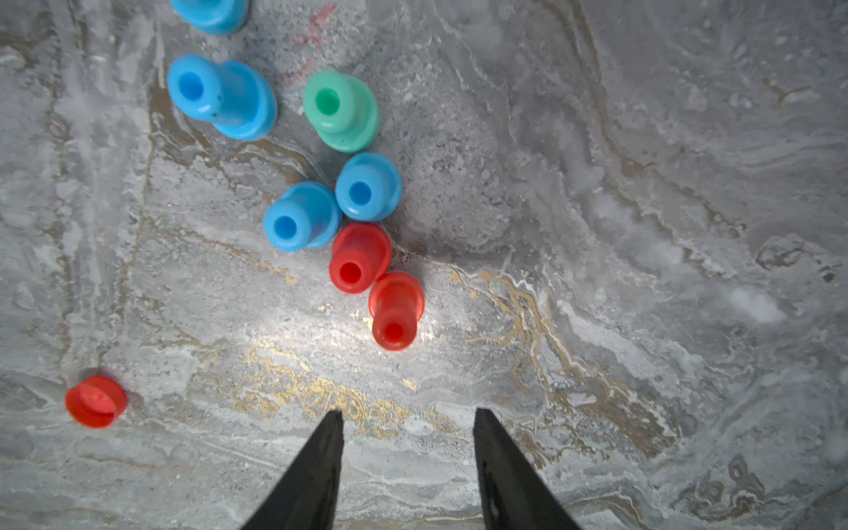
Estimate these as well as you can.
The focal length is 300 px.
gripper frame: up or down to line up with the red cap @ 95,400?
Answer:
down
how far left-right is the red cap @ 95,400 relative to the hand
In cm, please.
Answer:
17.6 centimeters to the left
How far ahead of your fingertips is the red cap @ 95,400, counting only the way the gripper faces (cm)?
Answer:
5.0 centimeters
